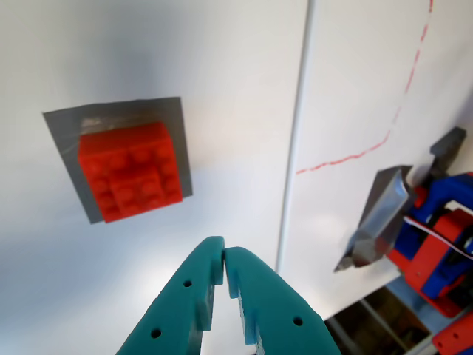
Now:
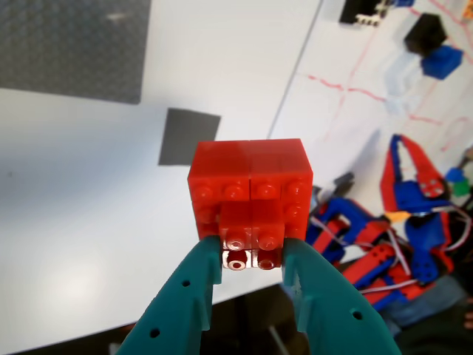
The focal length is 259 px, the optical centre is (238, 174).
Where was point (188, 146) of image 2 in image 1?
hidden
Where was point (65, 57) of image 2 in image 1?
out of view
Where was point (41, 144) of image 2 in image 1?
out of view
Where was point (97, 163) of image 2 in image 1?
out of view
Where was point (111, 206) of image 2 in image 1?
[48, 316]
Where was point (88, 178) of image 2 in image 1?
out of view
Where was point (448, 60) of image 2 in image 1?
out of view
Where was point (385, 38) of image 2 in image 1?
out of view
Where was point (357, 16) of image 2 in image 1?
out of view
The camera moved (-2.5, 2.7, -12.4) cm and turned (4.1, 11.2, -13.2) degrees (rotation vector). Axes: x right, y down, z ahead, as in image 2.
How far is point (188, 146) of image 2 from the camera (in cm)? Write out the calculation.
Same point in image 1: hidden, so can't triangulate
Depth by eye: about 22.9 cm
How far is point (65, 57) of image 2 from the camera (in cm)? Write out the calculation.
Same point in image 1: out of view, so can't triangulate
Depth by eye: about 15.7 cm
